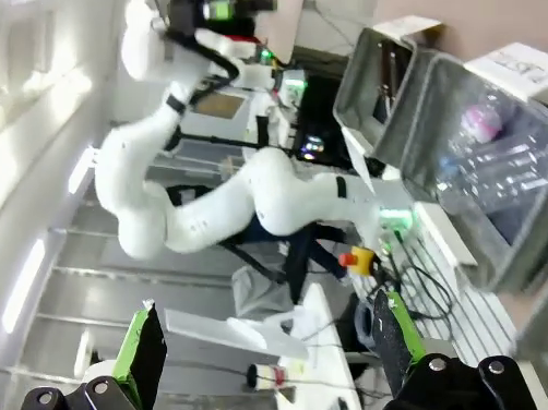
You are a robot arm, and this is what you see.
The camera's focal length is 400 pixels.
If I'm looking through this camera, how far away is pixel column 326, row 366? (in meters) Roughly is fine. Just the number.
Answer:
1.0
From the camera, how far is pixel column 84, row 215? (in meters) Roughly is fine. Just the number.
Answer:
3.7
Work out how far pixel column 70, row 353 is from the camera's viewpoint. (in meters) Roughly is fine. Just the number.
Answer:
2.5
Compare pixel column 248, row 190 with pixel column 20, row 335: which one is closer to the camera?
Answer:
pixel column 248, row 190
closest to cam between pixel column 323, row 409 and pixel column 137, row 301?
Answer:
pixel column 323, row 409
Length of the straight line joining pixel column 70, row 353 and pixel column 84, row 215? (in meters) Roughly is fine. Just the number.
Answer:
1.6
